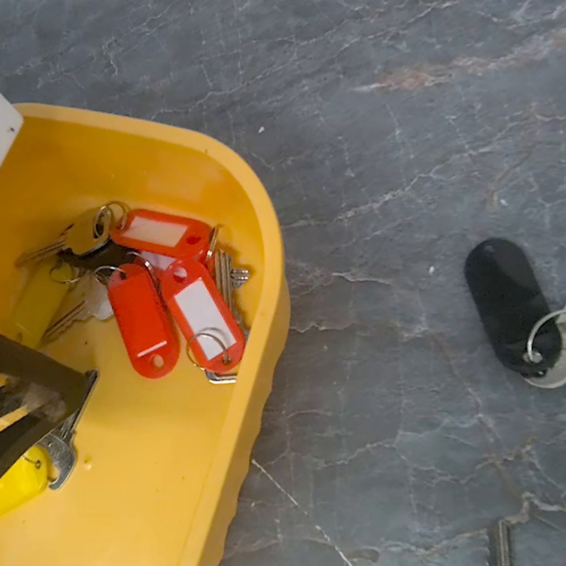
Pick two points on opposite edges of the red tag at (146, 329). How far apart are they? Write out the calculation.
Physical span: about 4.9 cm
Opposite edges: (123, 266), (163, 375)
Span in the image = sqrt((163 - 123)^2 + (375 - 266)^2) = 116 px
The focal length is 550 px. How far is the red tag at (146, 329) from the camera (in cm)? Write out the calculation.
Distance = focal length * physical span / span in the image = 550 * 4.9 / 116 = 23.2 cm
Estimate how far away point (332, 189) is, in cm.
23.7
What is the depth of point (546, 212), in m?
0.207
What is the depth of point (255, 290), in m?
0.234
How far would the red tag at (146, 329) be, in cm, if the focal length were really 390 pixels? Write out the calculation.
Distance = focal length * physical span / span in the image = 390 * 4.9 / 116 = 16.5 cm
